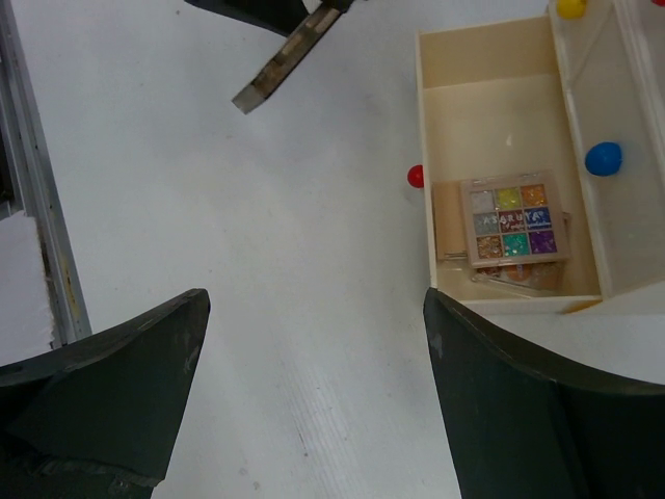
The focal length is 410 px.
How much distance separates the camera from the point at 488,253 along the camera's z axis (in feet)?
1.019

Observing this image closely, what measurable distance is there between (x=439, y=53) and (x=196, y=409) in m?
0.373

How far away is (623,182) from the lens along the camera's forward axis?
218 mm

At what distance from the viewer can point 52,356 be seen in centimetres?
8.6

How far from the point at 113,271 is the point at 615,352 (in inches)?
17.80

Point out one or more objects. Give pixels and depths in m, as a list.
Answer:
- nine-pan glitter palette (509, 218): 0.311 m

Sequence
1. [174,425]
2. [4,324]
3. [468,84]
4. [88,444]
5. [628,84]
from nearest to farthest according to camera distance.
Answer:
[88,444], [174,425], [628,84], [468,84], [4,324]

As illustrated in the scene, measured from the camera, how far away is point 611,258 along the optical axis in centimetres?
23.7

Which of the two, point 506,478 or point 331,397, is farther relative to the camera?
point 331,397

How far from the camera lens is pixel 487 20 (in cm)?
40.5

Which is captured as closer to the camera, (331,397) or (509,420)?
(509,420)

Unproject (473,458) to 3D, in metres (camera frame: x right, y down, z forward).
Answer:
(0.035, 0.051, 0.101)

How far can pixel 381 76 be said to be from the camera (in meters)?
0.411

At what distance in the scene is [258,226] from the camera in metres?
0.392

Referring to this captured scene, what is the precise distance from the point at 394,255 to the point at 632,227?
0.180 metres

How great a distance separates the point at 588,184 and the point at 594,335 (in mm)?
125

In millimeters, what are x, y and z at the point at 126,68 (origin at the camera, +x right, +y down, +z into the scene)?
(-248, -225, 483)

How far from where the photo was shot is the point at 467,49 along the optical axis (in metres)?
0.343
